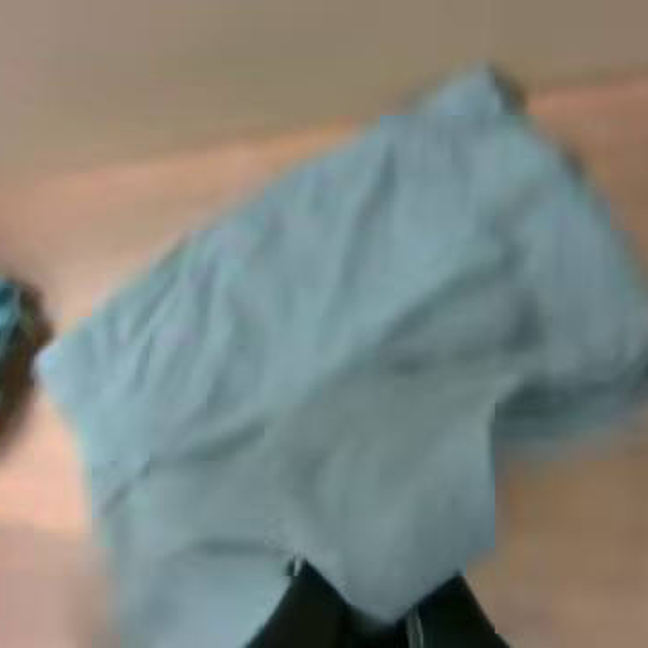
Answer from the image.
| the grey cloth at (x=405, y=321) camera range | 435mm |
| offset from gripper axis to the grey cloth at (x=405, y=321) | 21mm right; 109mm down |
